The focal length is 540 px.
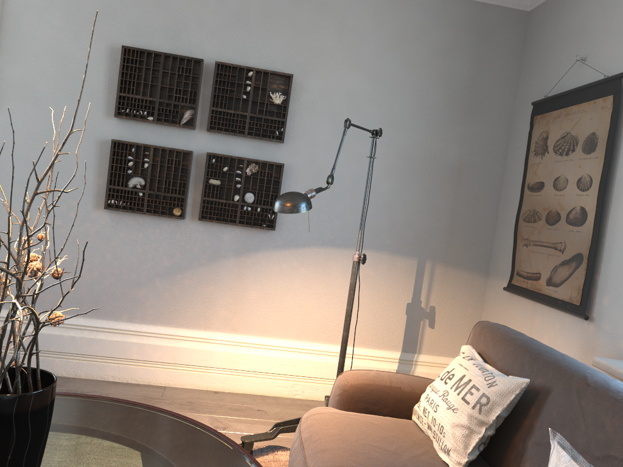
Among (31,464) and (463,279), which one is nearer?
(31,464)

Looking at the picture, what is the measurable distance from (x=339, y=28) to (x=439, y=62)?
2.20 ft

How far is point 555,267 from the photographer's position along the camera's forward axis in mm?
2764

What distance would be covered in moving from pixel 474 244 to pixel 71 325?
256 cm

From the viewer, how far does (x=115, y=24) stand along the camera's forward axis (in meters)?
3.18

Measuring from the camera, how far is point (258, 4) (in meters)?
3.27

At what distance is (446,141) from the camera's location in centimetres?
346

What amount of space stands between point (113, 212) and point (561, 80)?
2.69 metres

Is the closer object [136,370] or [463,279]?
[136,370]

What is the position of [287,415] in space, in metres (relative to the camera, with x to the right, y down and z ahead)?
(-0.14, 1.07, 3.11)

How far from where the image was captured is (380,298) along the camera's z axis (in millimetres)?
3473

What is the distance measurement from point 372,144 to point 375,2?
1254 millimetres

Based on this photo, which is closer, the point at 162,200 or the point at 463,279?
the point at 162,200

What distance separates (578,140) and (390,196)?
1138 millimetres

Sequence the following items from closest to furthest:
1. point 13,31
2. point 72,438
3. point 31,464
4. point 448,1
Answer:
1. point 31,464
2. point 72,438
3. point 13,31
4. point 448,1

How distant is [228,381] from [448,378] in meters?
1.74

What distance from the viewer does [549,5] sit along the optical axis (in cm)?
324

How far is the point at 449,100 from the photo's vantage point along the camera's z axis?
3.45 meters

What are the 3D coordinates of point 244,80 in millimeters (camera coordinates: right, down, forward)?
(-403, -904, 3261)

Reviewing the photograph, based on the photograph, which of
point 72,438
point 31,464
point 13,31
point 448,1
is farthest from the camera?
point 448,1

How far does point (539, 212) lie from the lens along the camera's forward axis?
2.96 metres

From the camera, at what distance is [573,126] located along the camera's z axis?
275 cm

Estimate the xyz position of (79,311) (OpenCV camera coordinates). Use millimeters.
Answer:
(-1398, 488, 3250)
